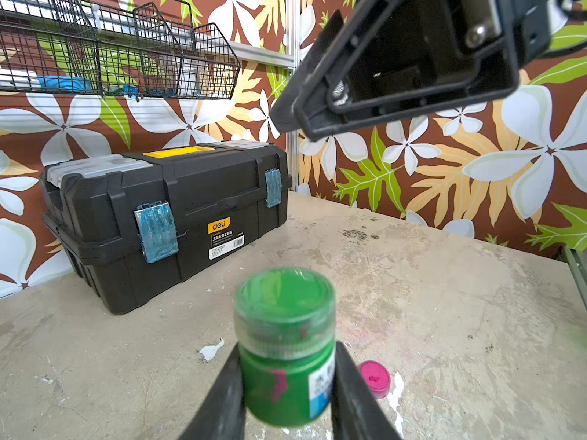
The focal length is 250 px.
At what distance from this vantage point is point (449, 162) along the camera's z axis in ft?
2.02

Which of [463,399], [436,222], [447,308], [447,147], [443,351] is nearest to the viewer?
[463,399]

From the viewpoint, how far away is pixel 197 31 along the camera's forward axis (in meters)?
0.53

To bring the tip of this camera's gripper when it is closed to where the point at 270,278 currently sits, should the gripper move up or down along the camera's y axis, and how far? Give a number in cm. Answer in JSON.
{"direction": "up", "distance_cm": 3.1}

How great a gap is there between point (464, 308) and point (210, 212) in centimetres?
42.2

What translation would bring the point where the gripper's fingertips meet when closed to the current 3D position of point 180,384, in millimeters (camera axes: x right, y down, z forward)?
(-122, 117, 172)

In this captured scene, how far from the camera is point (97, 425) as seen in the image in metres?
0.23

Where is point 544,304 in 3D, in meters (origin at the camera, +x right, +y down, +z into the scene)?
(0.391, 0.123, 0.388)

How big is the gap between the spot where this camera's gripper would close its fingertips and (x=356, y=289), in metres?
0.34

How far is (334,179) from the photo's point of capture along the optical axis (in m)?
0.83

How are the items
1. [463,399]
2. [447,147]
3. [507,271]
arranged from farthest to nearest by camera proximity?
[447,147] → [507,271] → [463,399]

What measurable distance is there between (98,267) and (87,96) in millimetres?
319

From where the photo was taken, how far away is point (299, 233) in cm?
58.4

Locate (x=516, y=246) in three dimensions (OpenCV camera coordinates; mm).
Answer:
(527, 60, 587)

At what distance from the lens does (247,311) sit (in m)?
0.07

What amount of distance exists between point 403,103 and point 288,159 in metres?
0.80

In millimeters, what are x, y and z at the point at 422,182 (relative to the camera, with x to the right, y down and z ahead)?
(349, -95, 670)

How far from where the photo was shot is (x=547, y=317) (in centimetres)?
36.4

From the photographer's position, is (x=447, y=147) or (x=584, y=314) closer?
(x=584, y=314)

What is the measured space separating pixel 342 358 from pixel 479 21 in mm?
116

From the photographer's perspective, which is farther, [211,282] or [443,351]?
[211,282]

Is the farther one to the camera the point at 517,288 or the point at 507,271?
the point at 507,271

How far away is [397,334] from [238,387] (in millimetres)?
314

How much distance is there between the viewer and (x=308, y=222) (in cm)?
64.0

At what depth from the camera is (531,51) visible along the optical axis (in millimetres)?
89

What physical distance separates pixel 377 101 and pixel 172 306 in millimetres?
383

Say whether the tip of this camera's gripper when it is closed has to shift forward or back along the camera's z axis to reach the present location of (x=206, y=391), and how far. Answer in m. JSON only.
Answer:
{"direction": "forward", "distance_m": 0.166}
